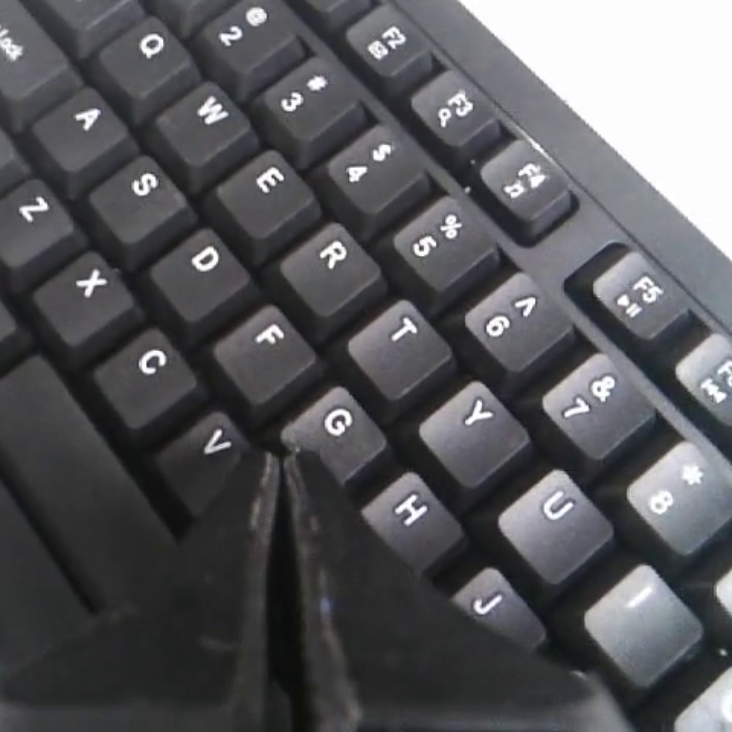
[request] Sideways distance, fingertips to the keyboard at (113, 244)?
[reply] 3.0 cm to the left
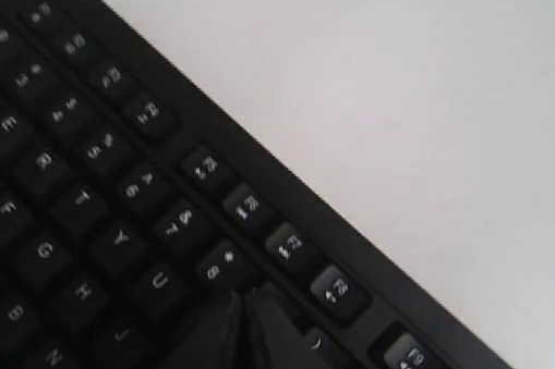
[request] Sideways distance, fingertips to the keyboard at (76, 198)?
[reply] 5.1 cm to the left
